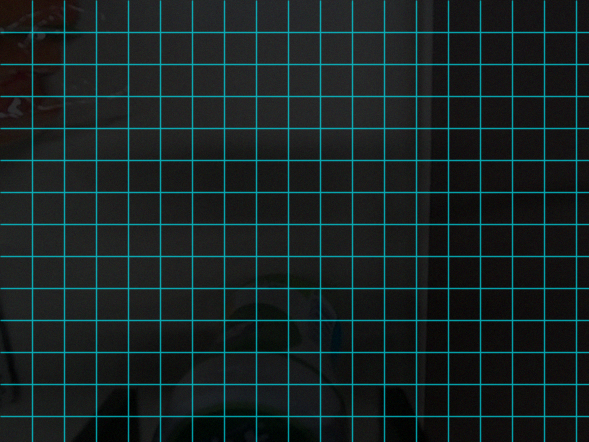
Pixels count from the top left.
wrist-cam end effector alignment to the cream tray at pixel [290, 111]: 1 centimeter to the right / 9 centimeters up
